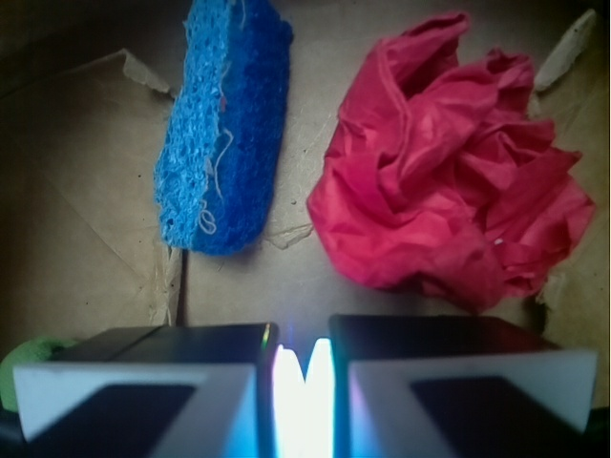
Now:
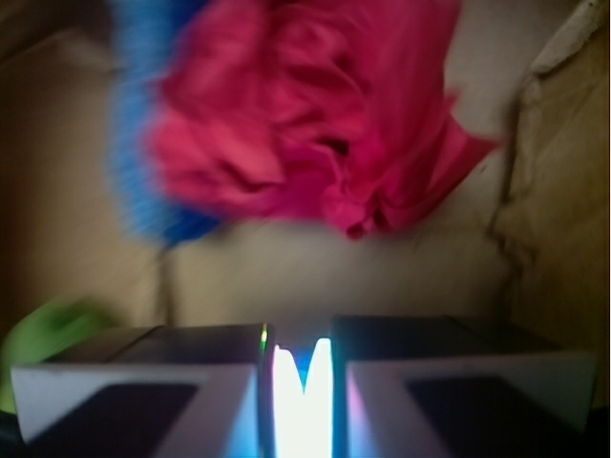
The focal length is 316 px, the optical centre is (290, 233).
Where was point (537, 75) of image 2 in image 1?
[537, 93]
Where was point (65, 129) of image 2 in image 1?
[94, 151]
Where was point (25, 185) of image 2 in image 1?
[40, 208]
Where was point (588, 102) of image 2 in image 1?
[576, 119]
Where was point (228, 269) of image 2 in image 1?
[255, 288]
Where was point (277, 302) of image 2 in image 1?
[306, 322]
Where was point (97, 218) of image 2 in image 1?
[118, 240]
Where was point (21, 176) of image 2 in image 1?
[37, 198]
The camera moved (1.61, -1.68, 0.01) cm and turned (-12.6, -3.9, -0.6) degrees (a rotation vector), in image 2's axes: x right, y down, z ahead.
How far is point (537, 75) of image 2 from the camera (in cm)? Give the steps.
Same point in image 1: (537, 93)
Lens distortion: too large to triangulate
Depth ≈ 6.1 cm
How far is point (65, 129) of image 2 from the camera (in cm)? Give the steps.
Same point in image 1: (94, 151)
Lens distortion: too large to triangulate
Depth ≈ 10.3 cm
